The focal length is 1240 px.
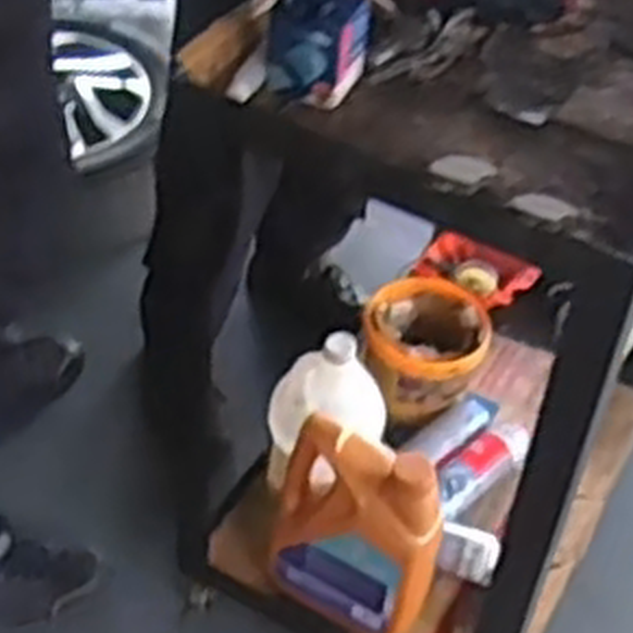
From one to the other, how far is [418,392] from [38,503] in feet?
1.795

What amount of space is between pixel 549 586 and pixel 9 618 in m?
0.669

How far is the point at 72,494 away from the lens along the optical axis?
1.693m

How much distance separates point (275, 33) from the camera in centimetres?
112.3

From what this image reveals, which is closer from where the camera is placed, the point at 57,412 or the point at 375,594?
the point at 375,594

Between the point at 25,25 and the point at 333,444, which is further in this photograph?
the point at 333,444

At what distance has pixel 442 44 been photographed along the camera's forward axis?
47.33 inches

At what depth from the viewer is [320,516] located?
1.465 metres

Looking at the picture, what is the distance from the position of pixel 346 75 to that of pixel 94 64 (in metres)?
1.125

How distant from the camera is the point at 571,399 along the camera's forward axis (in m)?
1.080

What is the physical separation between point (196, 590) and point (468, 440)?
42.4cm

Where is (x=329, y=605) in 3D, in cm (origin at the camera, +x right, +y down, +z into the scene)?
(1.6, 35.7, 153.4)

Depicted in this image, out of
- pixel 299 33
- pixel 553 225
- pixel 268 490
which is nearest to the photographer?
pixel 553 225

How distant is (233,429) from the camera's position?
5.931ft

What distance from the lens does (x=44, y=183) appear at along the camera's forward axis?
3.937 feet

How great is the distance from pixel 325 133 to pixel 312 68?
6.6 centimetres

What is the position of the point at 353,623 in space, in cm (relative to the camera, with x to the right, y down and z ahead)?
(4.5, 37.4, 151.5)

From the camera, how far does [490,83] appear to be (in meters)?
1.187

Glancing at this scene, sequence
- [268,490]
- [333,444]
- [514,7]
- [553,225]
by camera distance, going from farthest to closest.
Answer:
[268,490] → [333,444] → [514,7] → [553,225]

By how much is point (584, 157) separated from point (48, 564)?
2.816 ft

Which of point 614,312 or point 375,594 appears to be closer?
point 614,312

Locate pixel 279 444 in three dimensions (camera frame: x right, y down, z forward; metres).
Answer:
(-0.047, 0.161, 1.560)

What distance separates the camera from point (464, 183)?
1.005m
